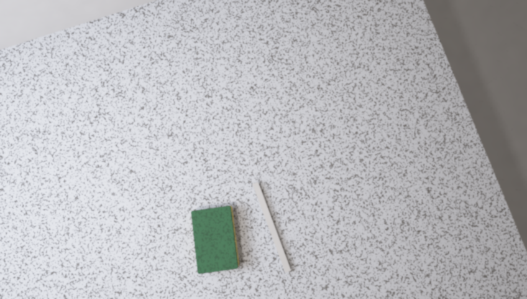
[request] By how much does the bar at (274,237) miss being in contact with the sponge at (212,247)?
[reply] roughly 4.0 cm
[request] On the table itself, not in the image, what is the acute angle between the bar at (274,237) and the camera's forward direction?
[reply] roughly 19 degrees
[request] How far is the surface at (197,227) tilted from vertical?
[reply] roughly 90 degrees
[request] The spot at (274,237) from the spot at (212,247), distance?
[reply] roughly 9.1 cm
